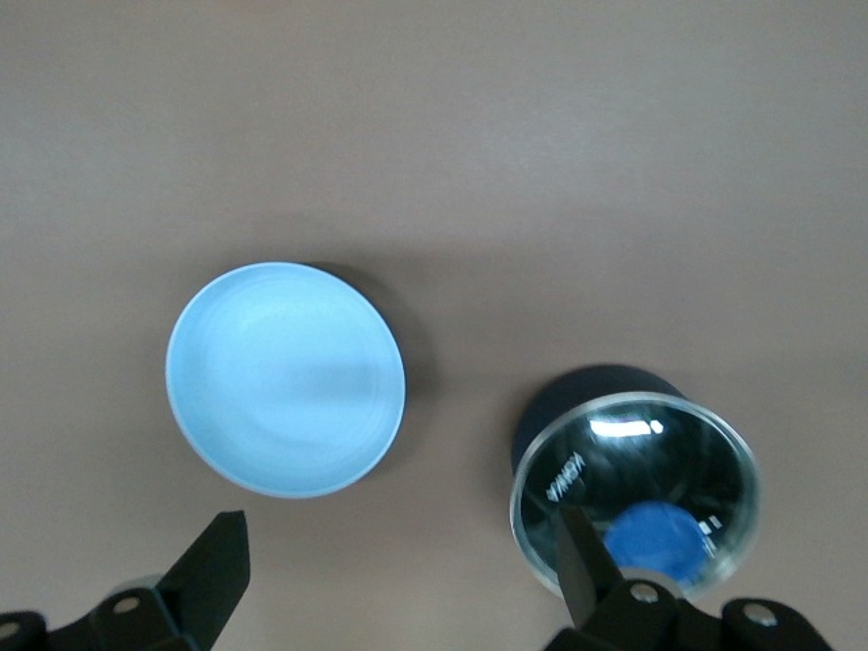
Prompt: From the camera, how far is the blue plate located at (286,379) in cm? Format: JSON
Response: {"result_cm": 44.8}

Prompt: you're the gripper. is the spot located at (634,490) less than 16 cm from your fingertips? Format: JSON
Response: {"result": false}

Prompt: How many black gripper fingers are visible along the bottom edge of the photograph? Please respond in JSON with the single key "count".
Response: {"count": 2}

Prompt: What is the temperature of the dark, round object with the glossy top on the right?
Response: The temperature of that object cannot be determined from the photograph.

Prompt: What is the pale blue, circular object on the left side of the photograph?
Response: A plate

